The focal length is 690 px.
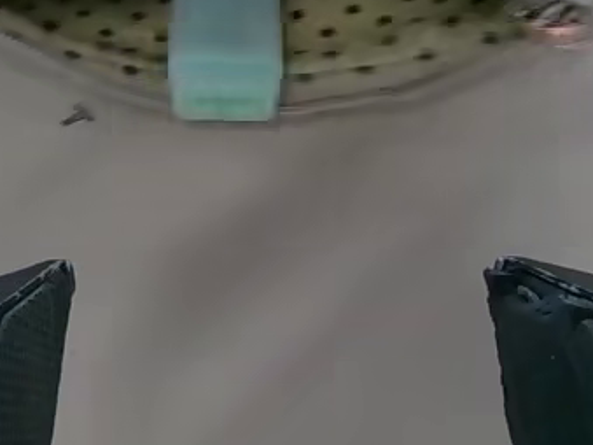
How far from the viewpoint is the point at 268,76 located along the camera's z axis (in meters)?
0.157

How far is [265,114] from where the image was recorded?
164 mm

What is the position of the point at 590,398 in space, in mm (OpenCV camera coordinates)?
(30, 18, 75)

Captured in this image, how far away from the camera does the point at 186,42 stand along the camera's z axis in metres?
0.155

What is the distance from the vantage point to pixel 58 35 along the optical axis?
0.158 metres

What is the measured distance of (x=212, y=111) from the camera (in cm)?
16.3

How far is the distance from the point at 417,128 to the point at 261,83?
39mm

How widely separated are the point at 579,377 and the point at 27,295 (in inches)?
2.52

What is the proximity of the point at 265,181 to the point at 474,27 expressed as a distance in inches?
2.36

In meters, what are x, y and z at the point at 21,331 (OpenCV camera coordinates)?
(-0.032, 0.013, 0.076)

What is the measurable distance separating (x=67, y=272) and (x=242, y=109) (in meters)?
0.076

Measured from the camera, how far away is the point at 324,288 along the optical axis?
147 millimetres

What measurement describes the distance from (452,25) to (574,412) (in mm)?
111

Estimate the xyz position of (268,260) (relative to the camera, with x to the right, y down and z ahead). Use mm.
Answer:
(-6, 8, 152)

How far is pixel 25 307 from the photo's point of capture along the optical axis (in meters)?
0.079

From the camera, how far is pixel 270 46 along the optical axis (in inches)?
6.17

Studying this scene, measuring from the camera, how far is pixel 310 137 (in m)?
0.170
